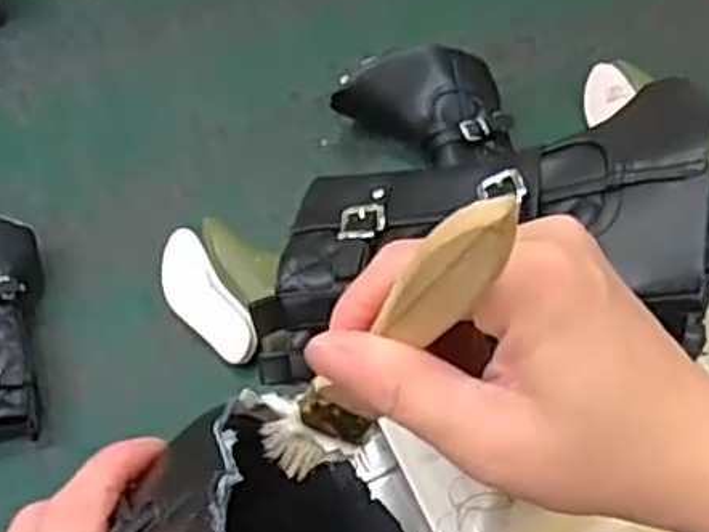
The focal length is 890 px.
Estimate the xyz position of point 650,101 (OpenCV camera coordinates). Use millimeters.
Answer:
(132, -73, 401)

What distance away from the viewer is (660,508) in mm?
218

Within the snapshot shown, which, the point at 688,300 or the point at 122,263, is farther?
the point at 122,263

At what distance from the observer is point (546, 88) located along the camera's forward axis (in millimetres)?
849

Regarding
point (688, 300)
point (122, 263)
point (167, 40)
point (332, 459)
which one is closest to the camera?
point (332, 459)

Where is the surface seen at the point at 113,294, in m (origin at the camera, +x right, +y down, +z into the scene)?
(-0.197, 0.024, 0.743)

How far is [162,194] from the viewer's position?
31.62 inches

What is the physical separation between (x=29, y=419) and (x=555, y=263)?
0.528 metres

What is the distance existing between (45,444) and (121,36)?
465 mm

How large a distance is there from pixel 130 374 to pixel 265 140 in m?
0.262

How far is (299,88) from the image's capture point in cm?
87.9

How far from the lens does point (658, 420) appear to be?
0.693 ft

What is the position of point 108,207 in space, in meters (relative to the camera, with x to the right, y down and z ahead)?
(-0.215, -0.050, 0.800)

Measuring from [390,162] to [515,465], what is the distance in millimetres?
599

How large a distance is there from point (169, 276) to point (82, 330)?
0.081 metres

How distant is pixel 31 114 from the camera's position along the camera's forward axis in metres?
0.872

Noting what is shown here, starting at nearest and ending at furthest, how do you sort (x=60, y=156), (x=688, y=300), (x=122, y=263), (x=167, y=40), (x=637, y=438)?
(x=637, y=438) < (x=688, y=300) < (x=122, y=263) < (x=60, y=156) < (x=167, y=40)

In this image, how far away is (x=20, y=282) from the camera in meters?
0.702

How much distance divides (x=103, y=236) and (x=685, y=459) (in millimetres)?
644

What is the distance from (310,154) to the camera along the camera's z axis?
0.825 metres

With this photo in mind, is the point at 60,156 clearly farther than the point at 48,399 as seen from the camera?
Yes

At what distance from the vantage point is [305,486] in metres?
0.289

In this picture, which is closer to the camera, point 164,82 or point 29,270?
point 29,270
